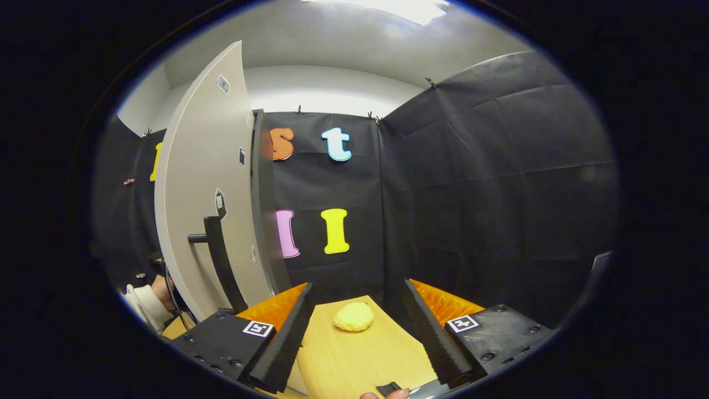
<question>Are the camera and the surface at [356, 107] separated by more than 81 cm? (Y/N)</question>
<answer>Y</answer>
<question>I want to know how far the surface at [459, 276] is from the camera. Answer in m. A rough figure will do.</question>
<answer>0.55</answer>
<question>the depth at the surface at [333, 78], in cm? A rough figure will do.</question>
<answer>107</answer>
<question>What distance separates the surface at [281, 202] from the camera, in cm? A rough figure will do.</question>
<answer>84</answer>
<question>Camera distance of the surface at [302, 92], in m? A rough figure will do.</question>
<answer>0.97</answer>
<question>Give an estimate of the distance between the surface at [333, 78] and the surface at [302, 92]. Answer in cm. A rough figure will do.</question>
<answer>33</answer>
